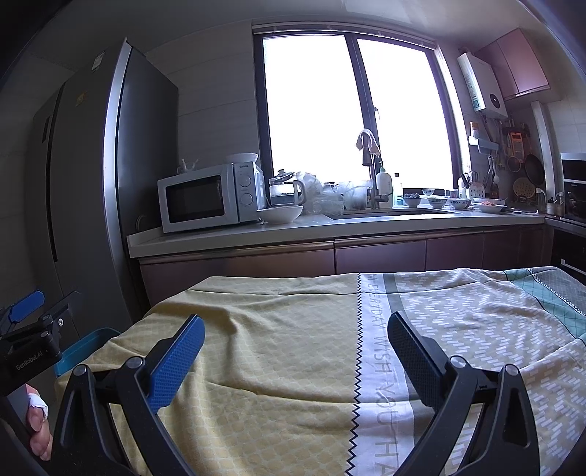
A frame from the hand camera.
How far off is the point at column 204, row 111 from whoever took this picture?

107.0 centimetres.

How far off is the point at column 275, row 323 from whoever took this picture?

31.6 centimetres.

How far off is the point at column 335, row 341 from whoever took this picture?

26.3 centimetres.

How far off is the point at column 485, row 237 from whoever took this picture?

69.3 centimetres.

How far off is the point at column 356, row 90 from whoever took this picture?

115.5 centimetres.

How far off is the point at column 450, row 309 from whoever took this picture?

27.9 centimetres.

